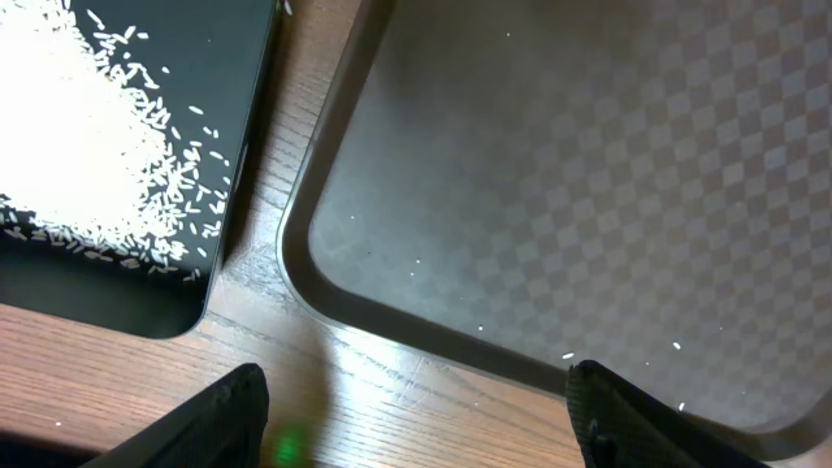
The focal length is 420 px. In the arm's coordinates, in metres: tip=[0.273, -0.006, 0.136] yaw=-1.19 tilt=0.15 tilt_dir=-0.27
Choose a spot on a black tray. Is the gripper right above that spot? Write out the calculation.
Black tray: at (559, 209)
Spot straight below the gripper: (393, 208)
Gap right in the picture ≈ 0.094 m
Gap up in the picture ≈ -0.001 m
Picture right, in the arm's axes = (cos(yaw), sin(yaw)) = (cos(-1.19), sin(-1.19)) = (0.372, -0.928)
Picture up, in the arm's axes = (-sin(yaw), cos(yaw)) = (0.928, 0.372)
Move = gap right * picture right + gap up * picture up = 0.094 * (0.372, -0.928) + (-0.001) * (0.928, 0.372) = (0.034, -0.088) m
New position = tip + move = (0.273, -0.006) + (0.034, -0.088) = (0.307, -0.094) m
Length of the move = sqrt(0.034^2 + (-0.088)^2) = 0.094 m
Lined up (within 0.02 m)? 0.094 >= 0.02, so no
